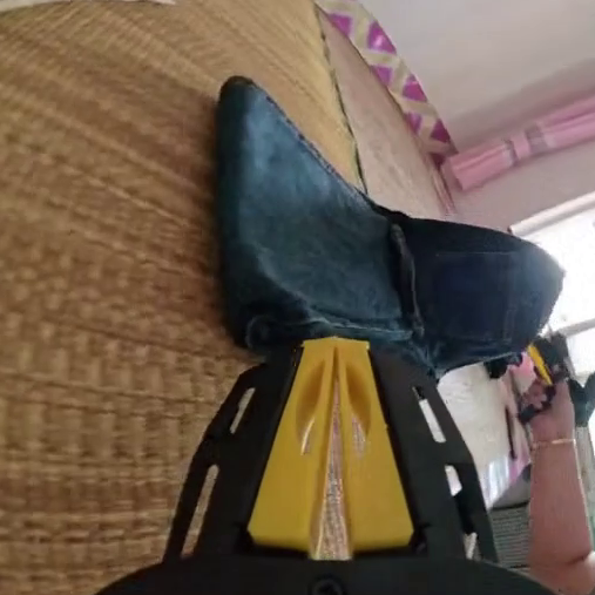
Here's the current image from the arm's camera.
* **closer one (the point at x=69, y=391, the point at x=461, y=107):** point at x=69, y=391
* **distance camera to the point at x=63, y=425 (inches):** 5.7
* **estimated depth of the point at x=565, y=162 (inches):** 77.4
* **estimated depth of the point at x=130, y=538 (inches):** 5.6
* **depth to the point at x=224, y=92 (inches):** 13.7
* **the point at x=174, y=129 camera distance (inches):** 12.2
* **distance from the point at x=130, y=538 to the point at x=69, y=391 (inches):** 3.4
